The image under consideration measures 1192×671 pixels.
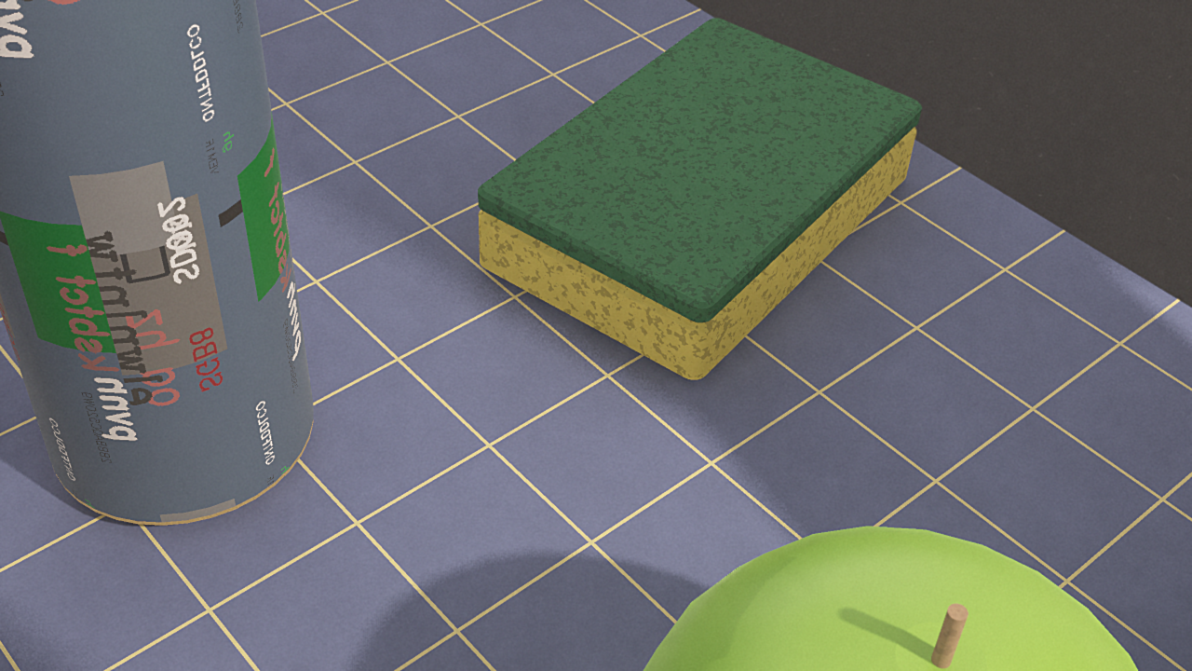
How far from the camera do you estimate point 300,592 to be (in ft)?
0.901

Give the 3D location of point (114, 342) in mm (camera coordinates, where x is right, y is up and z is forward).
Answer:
(-82, -1, 246)

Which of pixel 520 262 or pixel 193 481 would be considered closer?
pixel 193 481

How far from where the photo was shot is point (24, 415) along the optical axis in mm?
305

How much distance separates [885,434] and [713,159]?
0.251ft

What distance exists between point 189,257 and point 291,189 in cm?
12.6

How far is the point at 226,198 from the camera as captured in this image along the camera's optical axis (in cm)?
23.9

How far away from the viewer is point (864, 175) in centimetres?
34.8

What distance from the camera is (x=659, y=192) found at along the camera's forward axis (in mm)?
329

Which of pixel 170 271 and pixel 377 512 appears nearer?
pixel 170 271

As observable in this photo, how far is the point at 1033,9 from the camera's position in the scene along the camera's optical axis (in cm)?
212.7

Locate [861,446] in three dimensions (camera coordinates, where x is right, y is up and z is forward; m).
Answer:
(0.056, -0.024, 0.307)

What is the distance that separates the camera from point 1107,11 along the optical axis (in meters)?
2.131

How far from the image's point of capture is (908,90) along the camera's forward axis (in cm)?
196.1

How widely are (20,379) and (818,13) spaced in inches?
74.82

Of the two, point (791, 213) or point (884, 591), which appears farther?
point (791, 213)

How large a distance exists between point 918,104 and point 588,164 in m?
0.086
